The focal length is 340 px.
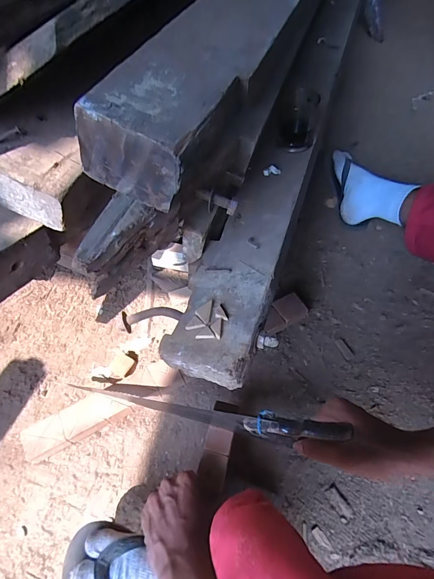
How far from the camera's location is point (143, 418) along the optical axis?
616 millimetres

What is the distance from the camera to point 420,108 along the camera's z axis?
1171 millimetres

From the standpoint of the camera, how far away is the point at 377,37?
4.896ft

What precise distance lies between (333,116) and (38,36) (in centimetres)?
93.4

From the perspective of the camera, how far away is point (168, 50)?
350 millimetres

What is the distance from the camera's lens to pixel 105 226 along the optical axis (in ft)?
1.090

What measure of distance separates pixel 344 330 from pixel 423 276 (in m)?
0.247

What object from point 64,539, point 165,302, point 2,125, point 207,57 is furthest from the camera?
point 165,302

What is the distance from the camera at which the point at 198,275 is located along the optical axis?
480 mm

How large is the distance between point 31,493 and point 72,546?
6.92 inches

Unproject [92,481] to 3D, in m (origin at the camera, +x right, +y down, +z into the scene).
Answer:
(-0.207, 0.319, 0.563)

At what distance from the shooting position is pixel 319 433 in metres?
0.402

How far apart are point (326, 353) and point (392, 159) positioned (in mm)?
760

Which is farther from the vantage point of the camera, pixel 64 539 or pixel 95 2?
pixel 64 539

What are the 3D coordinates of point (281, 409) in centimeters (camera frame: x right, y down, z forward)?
(12.0, 22.2, 62.7)

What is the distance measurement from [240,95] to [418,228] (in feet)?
1.689

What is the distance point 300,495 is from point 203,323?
1.119 ft

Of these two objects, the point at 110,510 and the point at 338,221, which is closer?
the point at 110,510

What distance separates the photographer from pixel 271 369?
662mm

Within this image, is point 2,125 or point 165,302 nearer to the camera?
point 2,125

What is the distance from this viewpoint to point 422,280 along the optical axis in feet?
2.564

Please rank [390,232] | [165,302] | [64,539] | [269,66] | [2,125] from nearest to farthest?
[2,125] → [269,66] → [64,539] → [165,302] → [390,232]

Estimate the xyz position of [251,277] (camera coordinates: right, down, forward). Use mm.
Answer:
(49, -17, 474)
